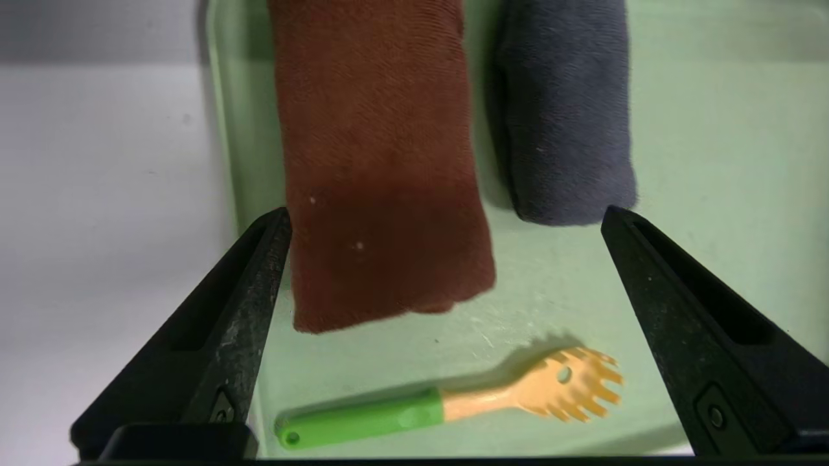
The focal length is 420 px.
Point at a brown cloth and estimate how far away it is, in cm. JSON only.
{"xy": [392, 244], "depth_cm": 14.8}
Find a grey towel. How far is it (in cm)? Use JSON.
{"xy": [562, 47], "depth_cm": 16.9}
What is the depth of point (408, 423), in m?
0.200
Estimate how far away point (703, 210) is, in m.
0.254
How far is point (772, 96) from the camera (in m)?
0.262
